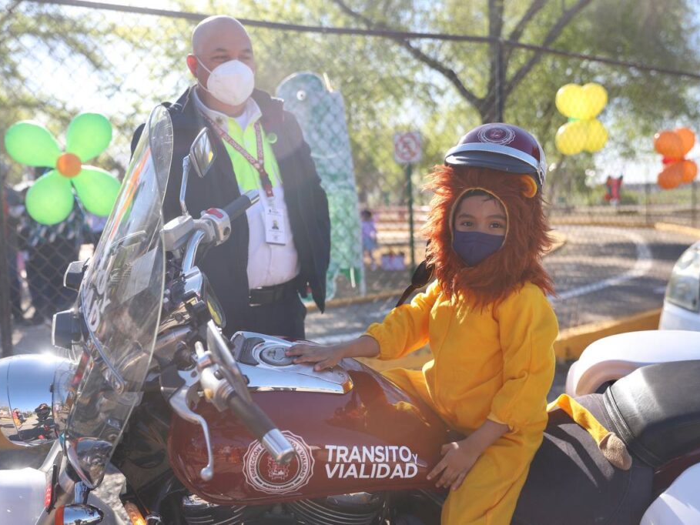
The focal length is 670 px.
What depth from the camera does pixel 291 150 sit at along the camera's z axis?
9.51 ft

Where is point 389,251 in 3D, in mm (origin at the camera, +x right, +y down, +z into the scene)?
(675, -192, 11536)

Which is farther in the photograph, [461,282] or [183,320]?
[461,282]

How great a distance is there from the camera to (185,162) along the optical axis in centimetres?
151

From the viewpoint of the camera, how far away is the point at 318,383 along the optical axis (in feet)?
5.08

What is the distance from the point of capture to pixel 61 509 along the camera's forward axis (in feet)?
4.57

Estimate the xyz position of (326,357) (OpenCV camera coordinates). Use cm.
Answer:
(-6, 24, 167)

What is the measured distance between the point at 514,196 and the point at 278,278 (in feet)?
4.21

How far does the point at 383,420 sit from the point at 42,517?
2.54ft

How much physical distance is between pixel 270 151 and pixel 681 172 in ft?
25.4

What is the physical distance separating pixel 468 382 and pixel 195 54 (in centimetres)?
171

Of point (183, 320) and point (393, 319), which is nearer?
point (183, 320)

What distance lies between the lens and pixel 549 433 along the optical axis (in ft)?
5.98

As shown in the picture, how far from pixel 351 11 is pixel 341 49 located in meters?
0.71

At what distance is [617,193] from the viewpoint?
14.7 meters

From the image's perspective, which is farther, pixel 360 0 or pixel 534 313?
pixel 360 0

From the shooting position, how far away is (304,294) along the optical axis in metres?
3.00

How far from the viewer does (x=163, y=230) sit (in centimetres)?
131

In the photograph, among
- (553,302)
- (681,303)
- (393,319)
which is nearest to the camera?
(393,319)

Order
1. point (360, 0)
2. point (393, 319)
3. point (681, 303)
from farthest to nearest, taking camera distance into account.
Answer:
1. point (360, 0)
2. point (681, 303)
3. point (393, 319)

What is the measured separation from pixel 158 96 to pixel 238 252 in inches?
187

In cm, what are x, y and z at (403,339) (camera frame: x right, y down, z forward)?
(16, 23, 205)

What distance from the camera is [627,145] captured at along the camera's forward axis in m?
16.4
